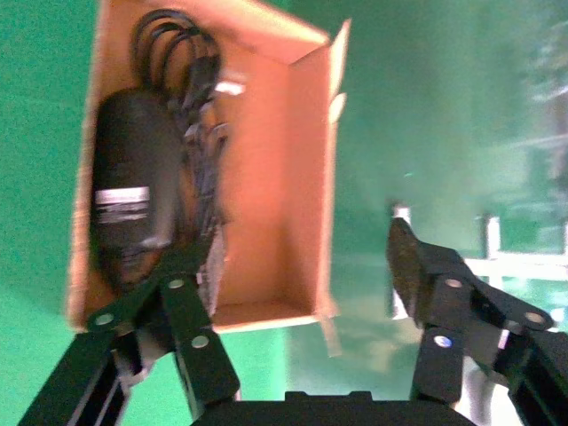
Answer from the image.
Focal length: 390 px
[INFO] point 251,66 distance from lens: 35.2 centimeters
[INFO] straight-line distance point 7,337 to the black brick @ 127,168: 12.4 centimeters
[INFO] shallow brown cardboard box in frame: yes
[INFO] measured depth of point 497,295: 10.7 centimeters
